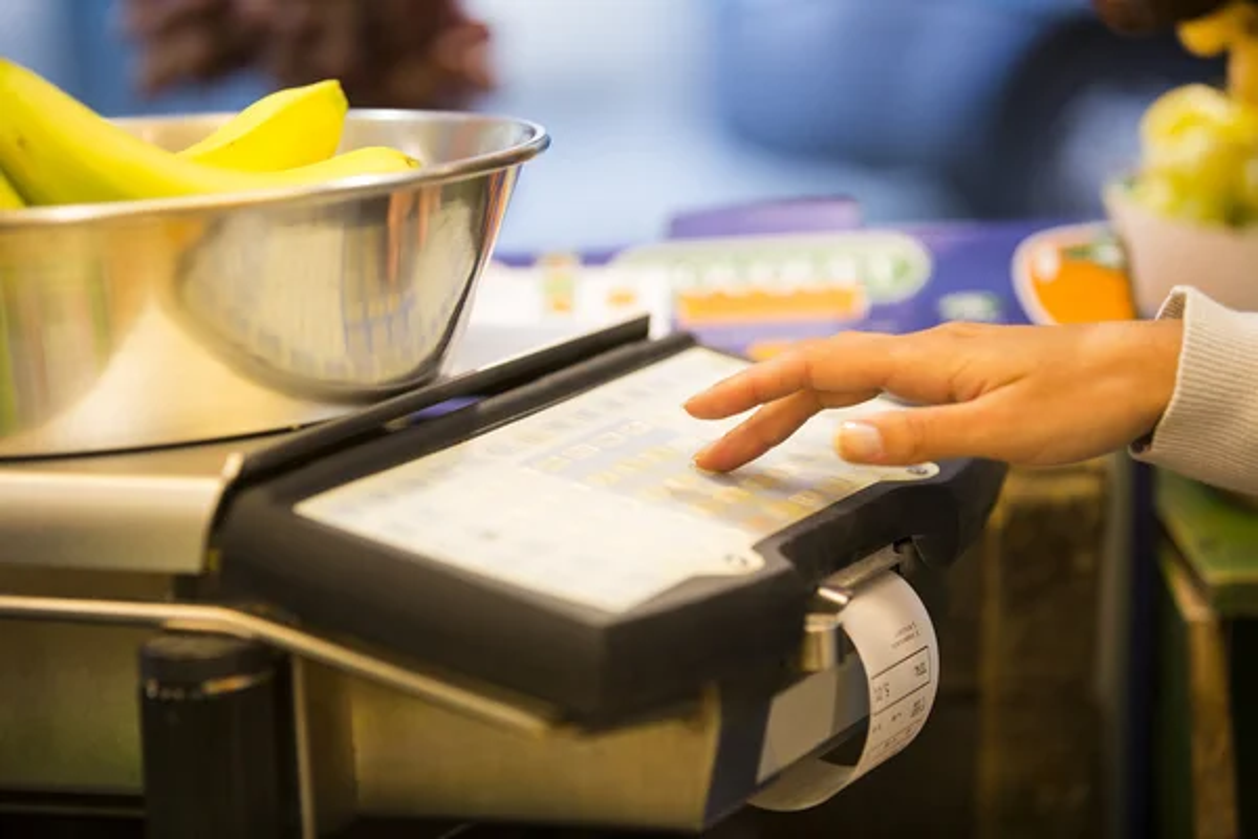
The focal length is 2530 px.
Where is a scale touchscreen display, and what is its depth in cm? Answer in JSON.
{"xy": [604, 493], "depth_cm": 102.1}
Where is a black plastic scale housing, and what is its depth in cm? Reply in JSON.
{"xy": [546, 621], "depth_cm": 90.5}
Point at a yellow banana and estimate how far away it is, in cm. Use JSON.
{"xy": [277, 131], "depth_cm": 117.8}
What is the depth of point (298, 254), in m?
1.020
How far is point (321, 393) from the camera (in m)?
1.068
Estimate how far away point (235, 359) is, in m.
1.039
